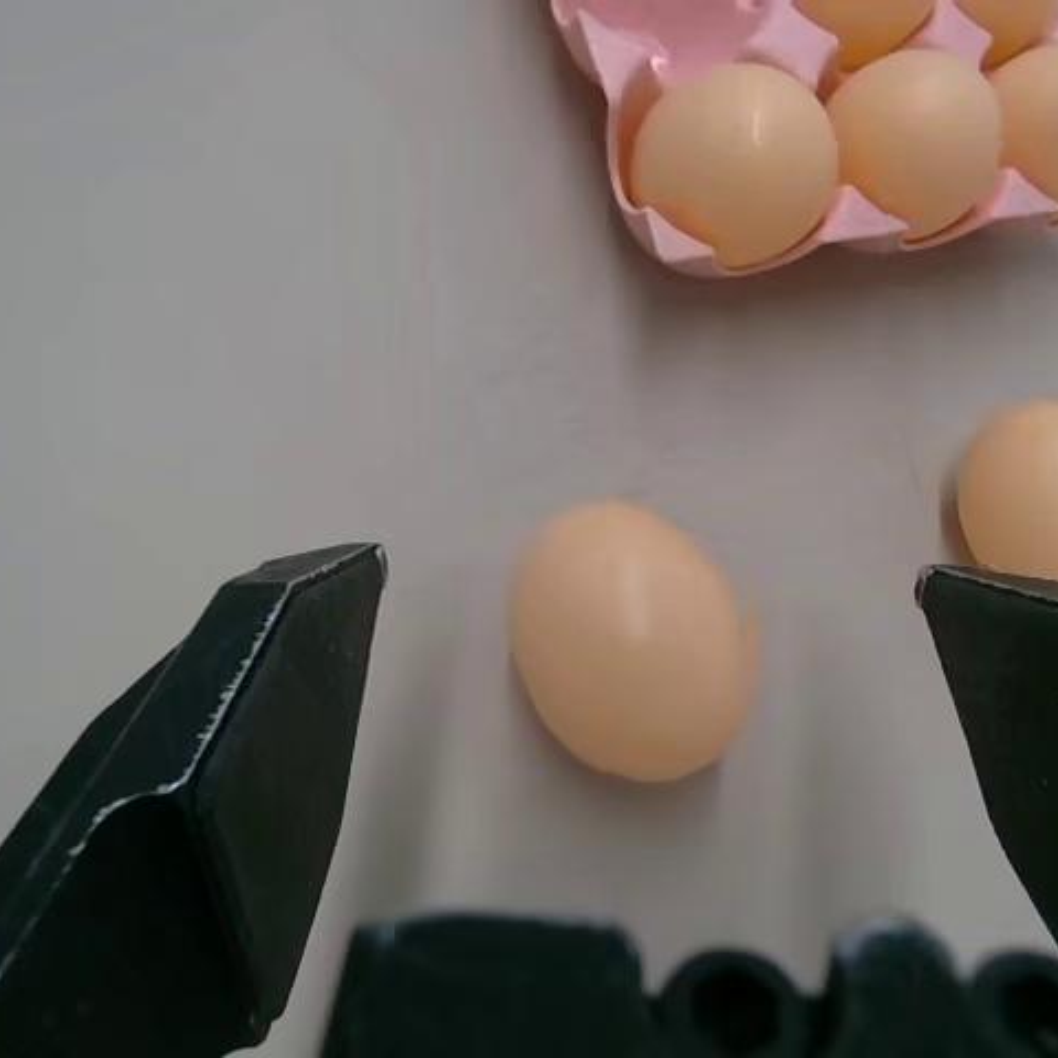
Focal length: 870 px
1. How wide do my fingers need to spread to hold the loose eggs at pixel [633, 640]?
About 3.6 cm.
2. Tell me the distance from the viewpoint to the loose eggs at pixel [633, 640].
It's roughly 12.6 cm from the lens.
